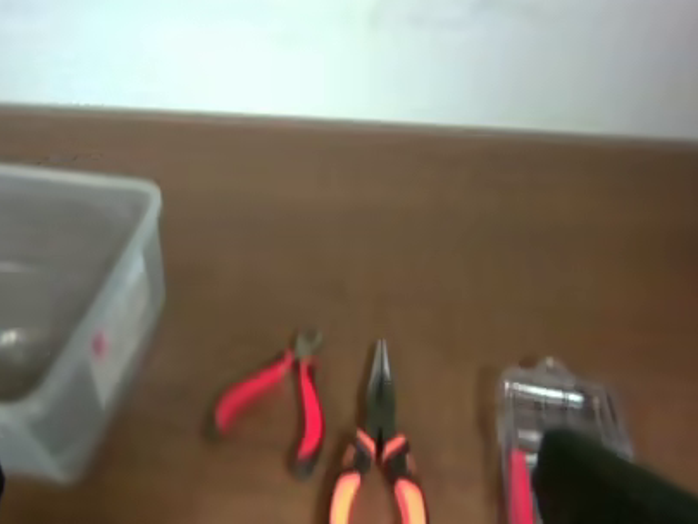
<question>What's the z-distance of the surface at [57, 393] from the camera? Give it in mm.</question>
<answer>254 mm</answer>
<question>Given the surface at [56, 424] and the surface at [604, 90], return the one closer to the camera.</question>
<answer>the surface at [56, 424]</answer>
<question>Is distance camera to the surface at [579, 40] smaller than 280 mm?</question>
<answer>no</answer>
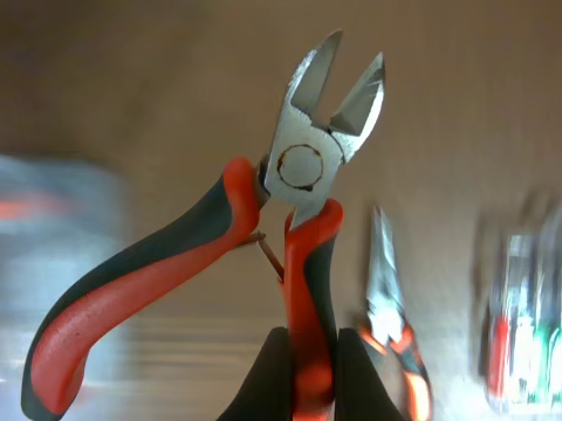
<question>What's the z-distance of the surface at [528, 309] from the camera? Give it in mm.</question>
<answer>239 mm</answer>
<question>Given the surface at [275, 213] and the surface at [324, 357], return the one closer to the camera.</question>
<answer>the surface at [324, 357]</answer>
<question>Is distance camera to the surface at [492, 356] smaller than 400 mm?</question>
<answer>yes</answer>
